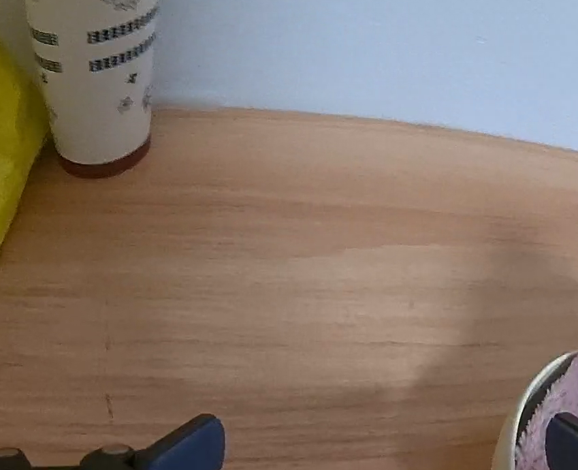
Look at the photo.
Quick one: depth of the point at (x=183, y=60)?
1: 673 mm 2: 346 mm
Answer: 2
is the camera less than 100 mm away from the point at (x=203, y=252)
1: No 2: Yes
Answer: 1
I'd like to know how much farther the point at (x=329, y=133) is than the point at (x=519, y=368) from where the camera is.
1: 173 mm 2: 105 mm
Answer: 2
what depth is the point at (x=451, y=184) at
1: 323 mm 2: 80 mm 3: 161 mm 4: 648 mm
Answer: 1
